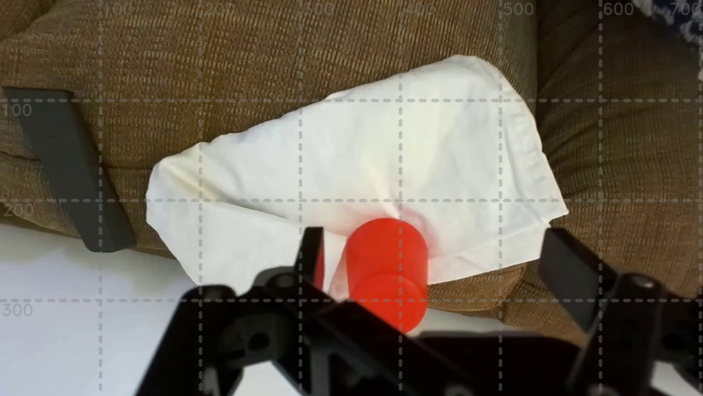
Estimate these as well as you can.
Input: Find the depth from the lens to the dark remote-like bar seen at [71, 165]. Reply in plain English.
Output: Around 13.6 inches.
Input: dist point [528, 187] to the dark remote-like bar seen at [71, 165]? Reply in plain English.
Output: Roughly 15.1 inches.
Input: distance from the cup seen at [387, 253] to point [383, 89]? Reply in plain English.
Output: It comes to 5.3 inches.
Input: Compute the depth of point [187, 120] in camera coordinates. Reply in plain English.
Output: 13.7 inches or so.
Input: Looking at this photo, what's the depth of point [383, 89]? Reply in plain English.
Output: The depth is 13.1 inches.
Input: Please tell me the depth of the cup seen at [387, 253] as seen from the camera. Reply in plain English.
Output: 12.7 inches, roughly.
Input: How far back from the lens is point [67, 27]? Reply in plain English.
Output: Point [67, 27] sits about 13.5 inches away.
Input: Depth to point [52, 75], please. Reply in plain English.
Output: 13.3 inches.
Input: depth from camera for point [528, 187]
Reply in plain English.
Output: About 13.0 inches from the camera.
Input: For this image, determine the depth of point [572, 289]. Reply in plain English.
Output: The camera is 5.4 inches from point [572, 289].
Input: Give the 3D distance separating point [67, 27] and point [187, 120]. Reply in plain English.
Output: My estimate is 5.0 inches.
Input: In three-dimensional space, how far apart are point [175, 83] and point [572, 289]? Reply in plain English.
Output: Somewhere around 13.0 inches.
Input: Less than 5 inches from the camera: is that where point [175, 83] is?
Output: no
